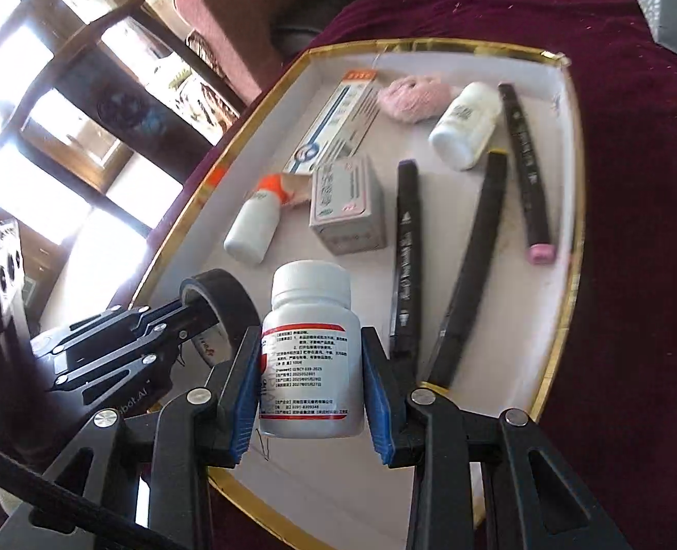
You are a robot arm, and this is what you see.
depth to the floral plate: Floral plate not visible.
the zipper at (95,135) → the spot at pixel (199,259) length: Not in this picture.
